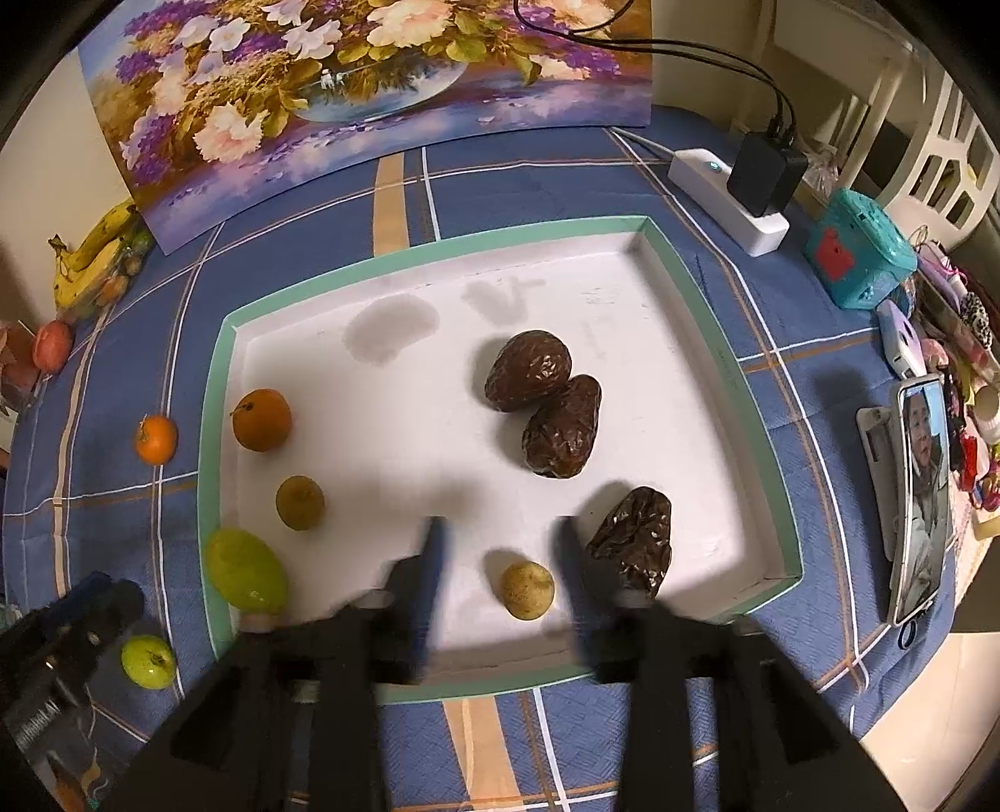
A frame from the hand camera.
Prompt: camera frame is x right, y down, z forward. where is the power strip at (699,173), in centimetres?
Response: (16.8, -21.3, 23.4)

